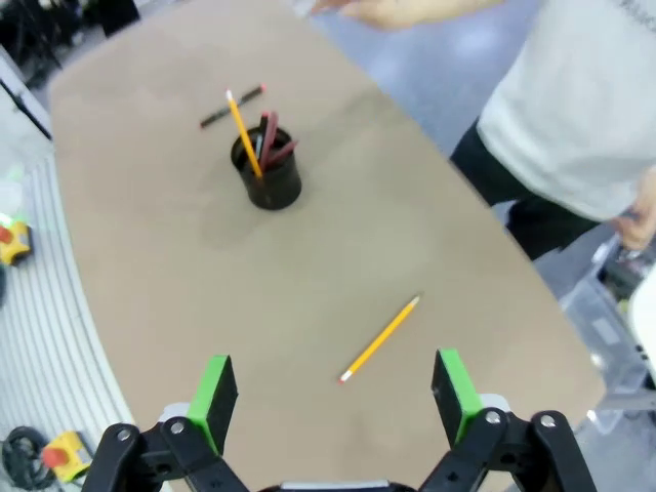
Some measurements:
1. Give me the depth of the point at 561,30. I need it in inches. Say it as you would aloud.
Fourteen inches
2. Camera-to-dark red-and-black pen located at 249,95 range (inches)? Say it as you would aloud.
Twenty-four inches
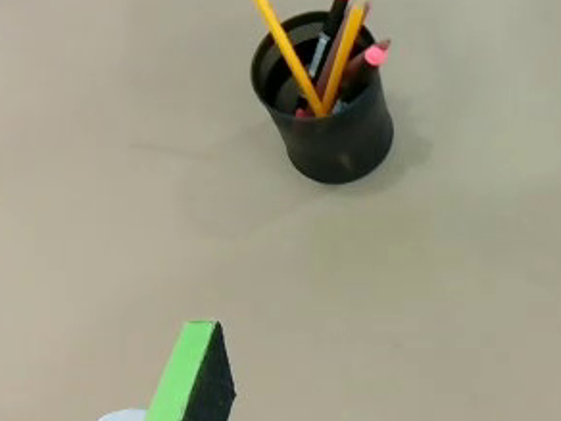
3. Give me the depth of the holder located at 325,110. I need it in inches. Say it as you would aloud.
Seventeen inches
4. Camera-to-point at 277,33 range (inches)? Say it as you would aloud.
Sixteen inches
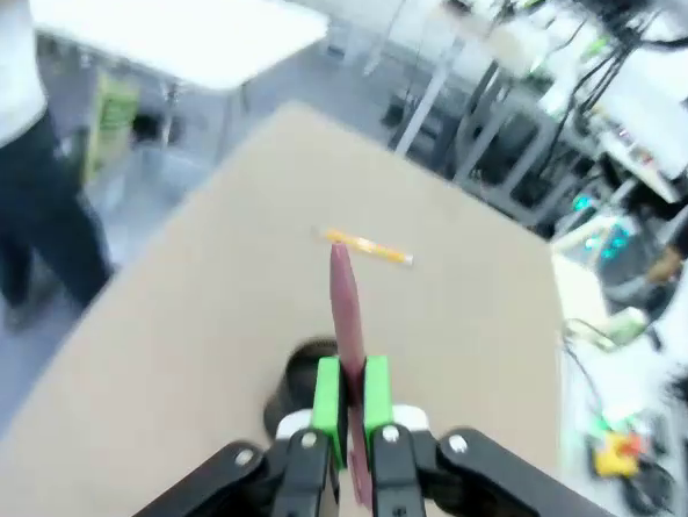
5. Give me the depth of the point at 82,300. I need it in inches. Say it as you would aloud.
Thirty-nine inches
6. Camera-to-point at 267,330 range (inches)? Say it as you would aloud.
Eighteen inches
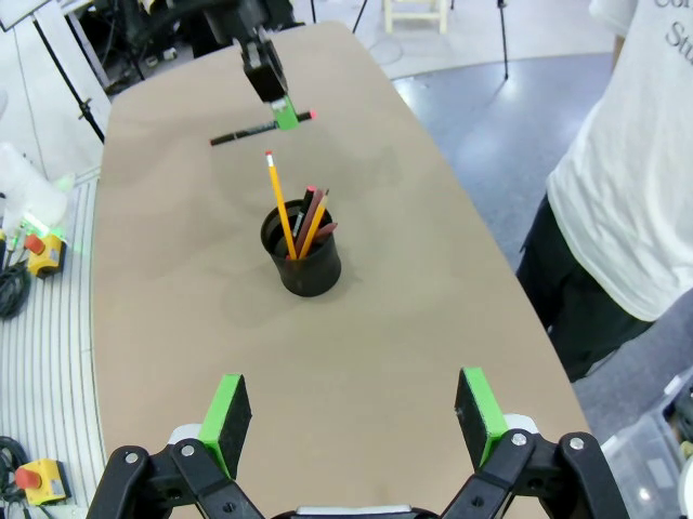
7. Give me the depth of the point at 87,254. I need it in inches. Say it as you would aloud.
Twenty-nine inches
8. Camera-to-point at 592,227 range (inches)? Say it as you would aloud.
Twenty-two inches
